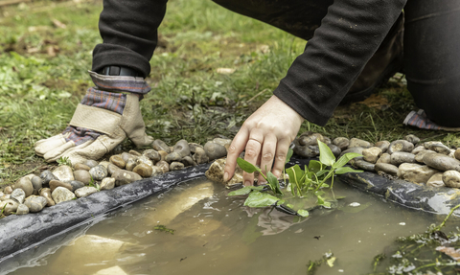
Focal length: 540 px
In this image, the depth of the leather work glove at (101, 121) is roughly 102 centimetres.
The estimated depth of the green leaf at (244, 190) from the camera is 85 centimetres.
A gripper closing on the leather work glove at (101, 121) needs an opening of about 11 centimetres.
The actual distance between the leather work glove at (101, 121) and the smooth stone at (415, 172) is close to 57 centimetres.
